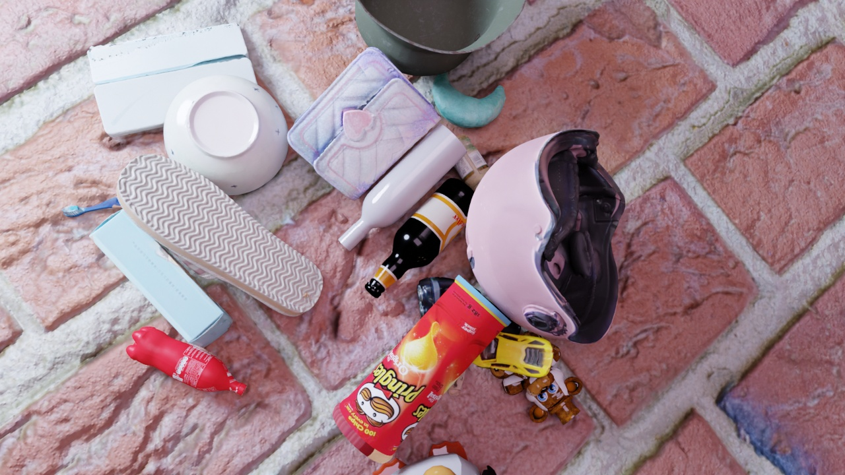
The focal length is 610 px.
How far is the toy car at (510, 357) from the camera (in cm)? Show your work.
Edge pixels: (483, 350), (552, 365)
Actual span ≈ 8.3 cm
Span in the image = √((552 − 483)² + (365 − 350)²) = 71 px
Distance from the camera = focal length × actual span / span in the image = 610 × 8.3 / 71 = 71.3 cm
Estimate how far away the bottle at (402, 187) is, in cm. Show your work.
Edge pixels: (455, 135), (343, 246)
Actual span ≈ 20.1 cm
Span in the image = √((455 − 343)² + (246 − 135)²) = 158 px
Distance from the camera = focal length × actual span / span in the image = 610 × 20.1 / 158 = 77.6 cm
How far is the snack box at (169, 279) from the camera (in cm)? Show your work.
Edge pixels: (104, 220), (217, 338)
Actual span ≈ 19.0 cm
Span in the image = √((217 − 104)² + (338 − 220)²) = 163 px
Distance from the camera = focal length × actual span / span in the image = 610 × 19.0 / 163 = 71.1 cm
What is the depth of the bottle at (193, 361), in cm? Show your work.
Edge pixels: (132, 336), (245, 390)
Actual span ≈ 14.6 cm
Span in the image = √((245 − 132)² + (390 − 336)²) = 125 px
Distance from the camera = focal length × actual span / span in the image = 610 × 14.6 / 125 = 71.2 cm
